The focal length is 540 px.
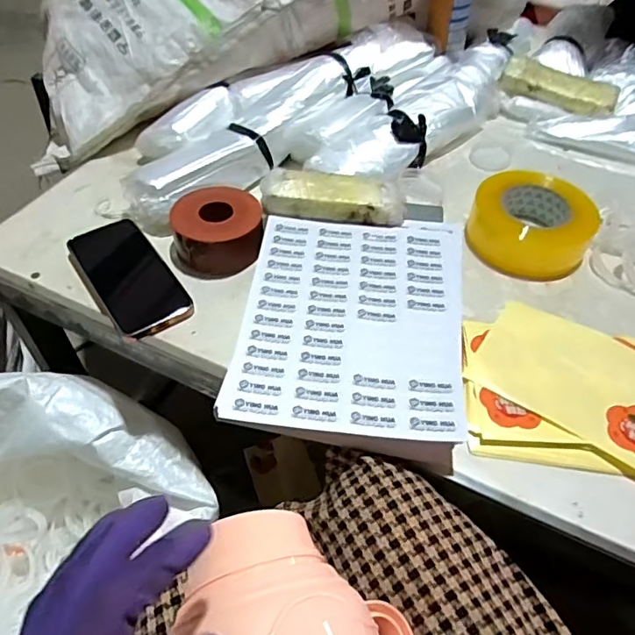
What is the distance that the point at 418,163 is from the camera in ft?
2.327

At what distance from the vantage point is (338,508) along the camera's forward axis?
42.9 cm

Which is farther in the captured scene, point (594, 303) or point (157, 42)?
point (157, 42)

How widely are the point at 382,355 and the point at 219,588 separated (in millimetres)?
245

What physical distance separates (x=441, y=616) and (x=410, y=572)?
3.3 centimetres

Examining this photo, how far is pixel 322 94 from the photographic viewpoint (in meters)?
0.728

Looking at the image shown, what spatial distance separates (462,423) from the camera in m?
0.439

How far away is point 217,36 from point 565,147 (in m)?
0.517

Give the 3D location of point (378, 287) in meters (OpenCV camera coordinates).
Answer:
(0.061, -0.030, 0.541)

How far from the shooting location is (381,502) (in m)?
0.419

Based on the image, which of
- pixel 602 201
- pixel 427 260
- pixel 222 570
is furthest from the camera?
pixel 602 201

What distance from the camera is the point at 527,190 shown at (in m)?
0.649

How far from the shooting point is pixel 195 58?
730mm

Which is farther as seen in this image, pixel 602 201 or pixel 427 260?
pixel 602 201

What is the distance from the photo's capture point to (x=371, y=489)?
1.398 ft

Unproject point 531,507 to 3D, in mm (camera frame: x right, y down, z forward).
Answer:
(173, 153, 436)

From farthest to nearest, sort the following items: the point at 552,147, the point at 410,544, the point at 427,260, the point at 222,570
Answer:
the point at 552,147 → the point at 427,260 → the point at 410,544 → the point at 222,570

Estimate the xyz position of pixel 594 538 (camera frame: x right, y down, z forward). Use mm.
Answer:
(217, 174, 424)

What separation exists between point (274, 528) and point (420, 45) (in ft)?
2.541

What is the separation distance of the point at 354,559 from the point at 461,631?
0.086m

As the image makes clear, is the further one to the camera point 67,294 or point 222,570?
point 67,294

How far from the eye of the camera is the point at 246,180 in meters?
0.687

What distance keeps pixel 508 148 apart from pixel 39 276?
635mm
